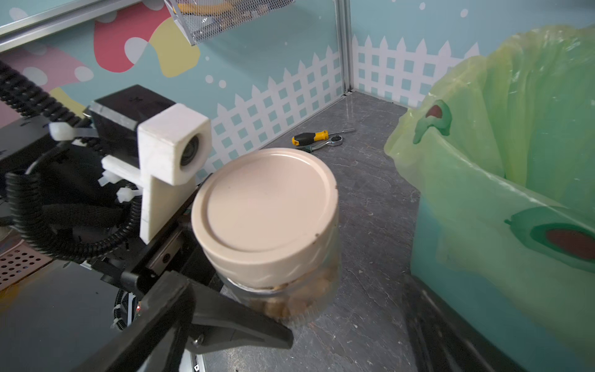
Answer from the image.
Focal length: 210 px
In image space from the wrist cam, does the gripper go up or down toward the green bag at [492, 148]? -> up
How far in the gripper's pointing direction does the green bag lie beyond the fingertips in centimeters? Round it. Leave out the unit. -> 12
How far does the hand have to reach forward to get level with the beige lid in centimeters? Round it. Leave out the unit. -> 3
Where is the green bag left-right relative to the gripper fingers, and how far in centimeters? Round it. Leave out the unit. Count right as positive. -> 18
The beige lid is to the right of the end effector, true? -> no
